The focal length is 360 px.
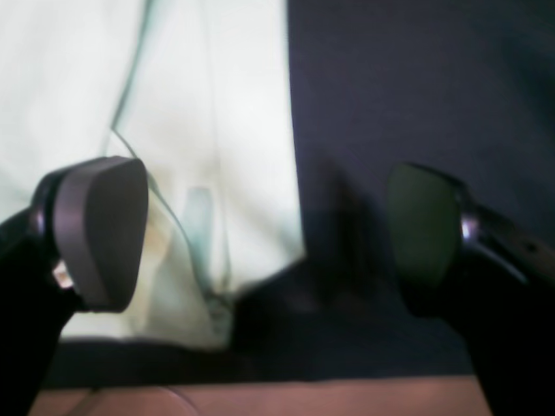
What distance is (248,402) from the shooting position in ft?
0.740

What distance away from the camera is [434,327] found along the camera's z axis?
8.60 inches

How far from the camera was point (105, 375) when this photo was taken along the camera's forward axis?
0.214 metres

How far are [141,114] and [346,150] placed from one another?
10.8 centimetres

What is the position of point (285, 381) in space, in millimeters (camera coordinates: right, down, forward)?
(5, 109, 223)

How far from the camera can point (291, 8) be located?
0.177 metres

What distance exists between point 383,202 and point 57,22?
0.188m

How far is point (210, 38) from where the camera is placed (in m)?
0.175

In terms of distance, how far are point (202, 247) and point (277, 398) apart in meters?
0.112

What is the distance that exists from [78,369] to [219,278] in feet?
0.353

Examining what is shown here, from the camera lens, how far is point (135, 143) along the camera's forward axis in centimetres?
18.3

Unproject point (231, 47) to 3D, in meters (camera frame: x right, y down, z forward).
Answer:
(-0.023, -0.079, 0.177)

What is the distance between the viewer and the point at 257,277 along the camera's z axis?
20.3 centimetres

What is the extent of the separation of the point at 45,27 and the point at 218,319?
175mm

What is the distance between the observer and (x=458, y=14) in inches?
7.15

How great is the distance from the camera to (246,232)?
0.646 ft

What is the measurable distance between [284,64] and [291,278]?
116mm

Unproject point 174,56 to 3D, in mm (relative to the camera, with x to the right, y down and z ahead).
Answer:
(-51, -75, 176)
